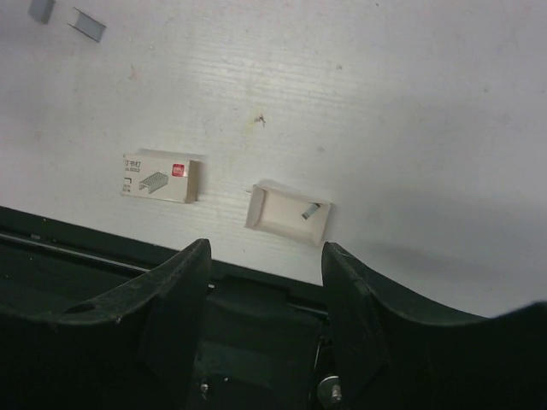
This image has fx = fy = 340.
Estimate depth: point (47, 306). Use meters. Answer: Around 0.296 m
Estimate depth: point (373, 275). Use meters. Answer: Around 0.099 m
Estimate depth: point (372, 134). Use meters. Answer: Around 0.213 m
Estimate depth: point (89, 60). Use meters. Answer: Around 0.246 m
Estimate depth: point (529, 166). Use meters. Answer: Around 0.197 m
